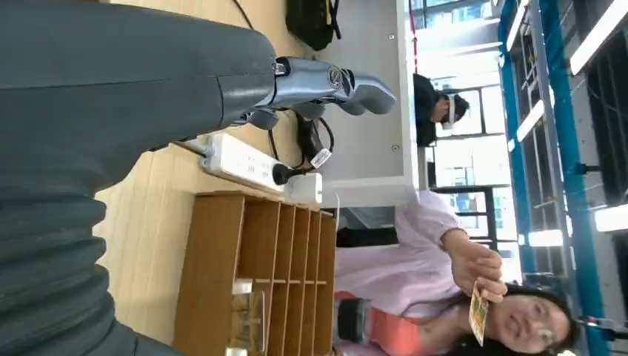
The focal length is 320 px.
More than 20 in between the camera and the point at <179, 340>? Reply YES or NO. NO
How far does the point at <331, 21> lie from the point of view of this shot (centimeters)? 67 cm
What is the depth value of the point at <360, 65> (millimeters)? 715 mm
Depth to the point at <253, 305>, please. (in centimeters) 35 cm
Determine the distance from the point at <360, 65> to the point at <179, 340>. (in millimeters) 617 mm
